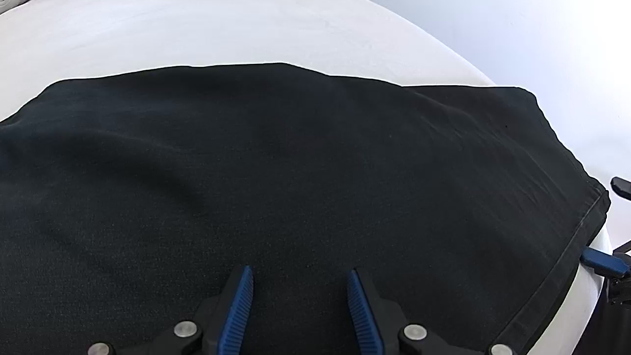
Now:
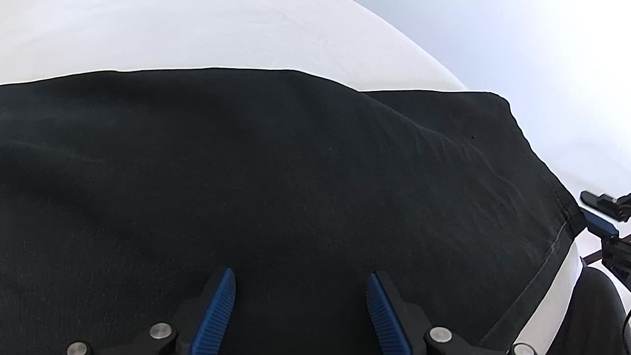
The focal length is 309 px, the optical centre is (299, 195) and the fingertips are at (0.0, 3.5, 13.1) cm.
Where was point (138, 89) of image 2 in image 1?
[213, 83]
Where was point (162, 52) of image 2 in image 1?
[225, 53]
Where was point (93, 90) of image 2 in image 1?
[167, 84]
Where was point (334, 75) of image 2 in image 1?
[384, 77]
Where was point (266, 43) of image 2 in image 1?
[320, 49]
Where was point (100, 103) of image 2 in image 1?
[177, 96]
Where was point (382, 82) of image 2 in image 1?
[423, 80]
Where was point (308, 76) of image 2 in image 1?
[363, 79]
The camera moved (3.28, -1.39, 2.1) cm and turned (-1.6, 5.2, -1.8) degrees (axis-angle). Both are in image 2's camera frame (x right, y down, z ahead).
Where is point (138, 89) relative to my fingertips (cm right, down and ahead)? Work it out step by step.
Same point in image 1: (213, 83)
Lens distortion: too large to triangulate
Depth ~ 16.5 cm
Right of the camera ~ -10.0 cm
Down from the camera ~ -6.6 cm
Offset = (right, down, depth) - fingertips = (-10.0, -6.6, 16.5) - (0.0, 3.5, 13.1) = (-10.0, -10.1, 3.4) cm
Between the fingers? no
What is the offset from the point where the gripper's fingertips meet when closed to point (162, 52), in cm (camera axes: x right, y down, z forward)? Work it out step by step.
Same point in image 1: (225, 53)
Lens distortion: too large to triangulate
Depth ~ 22.3 cm
Right of the camera ~ -11.6 cm
Down from the camera ~ -12.1 cm
Offset = (right, down, depth) - fingertips = (-11.6, -12.1, 22.3) - (0.0, 3.5, 13.1) = (-11.6, -15.6, 9.2) cm
Between the fingers? no
